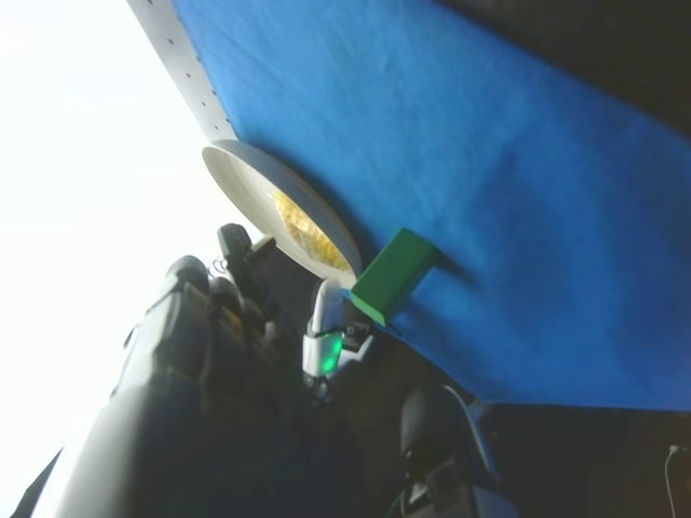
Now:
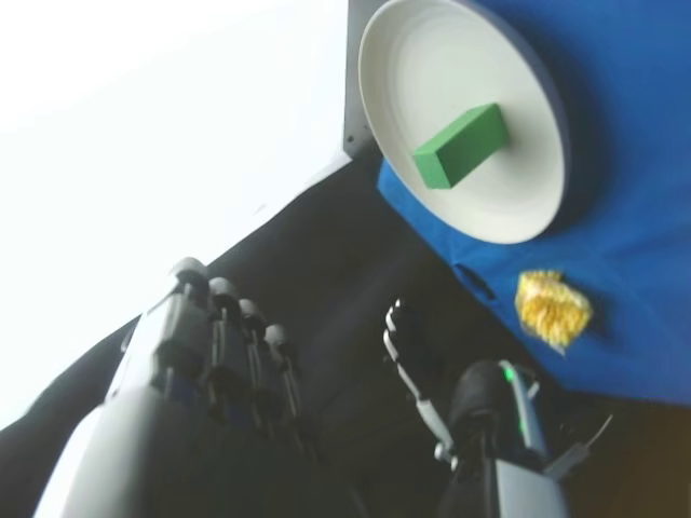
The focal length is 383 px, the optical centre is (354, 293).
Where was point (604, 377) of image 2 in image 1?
[498, 387]
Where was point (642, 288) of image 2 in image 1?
[461, 311]
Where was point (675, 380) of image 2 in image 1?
[526, 380]
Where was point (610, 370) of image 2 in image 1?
[497, 380]
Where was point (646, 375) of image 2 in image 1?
[512, 379]
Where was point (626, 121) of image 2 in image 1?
[373, 202]
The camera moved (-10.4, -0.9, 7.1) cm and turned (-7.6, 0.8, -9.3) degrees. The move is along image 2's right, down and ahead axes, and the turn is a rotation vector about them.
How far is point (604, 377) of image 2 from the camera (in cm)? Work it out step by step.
In image 1: (498, 387)
Lens distortion: too large to triangulate
Depth ≈ 35.0 cm
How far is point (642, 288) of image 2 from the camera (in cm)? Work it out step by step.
In image 1: (461, 311)
Lens distortion: too large to triangulate
Depth ≈ 23.0 cm
